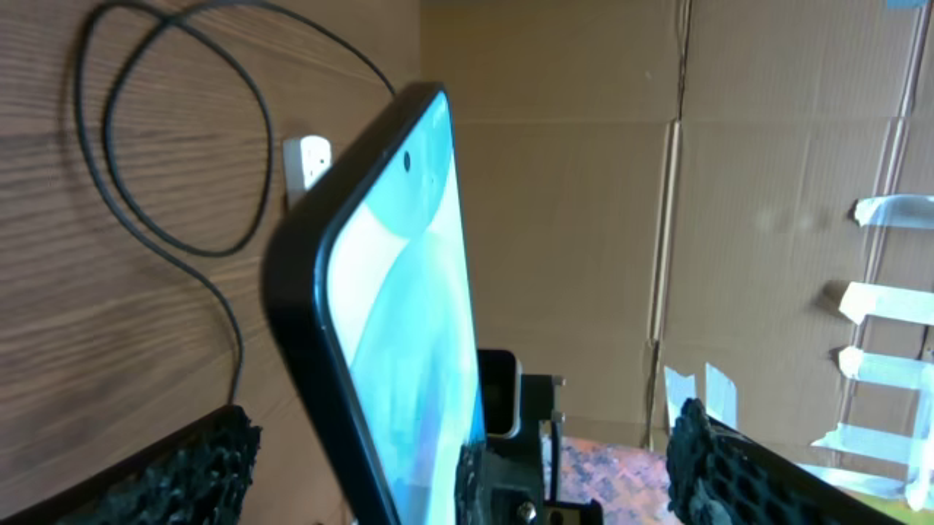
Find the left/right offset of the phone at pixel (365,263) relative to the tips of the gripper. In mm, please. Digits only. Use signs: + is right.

-13

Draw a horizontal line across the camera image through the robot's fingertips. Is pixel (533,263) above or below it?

above

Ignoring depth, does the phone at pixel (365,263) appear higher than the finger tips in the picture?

yes

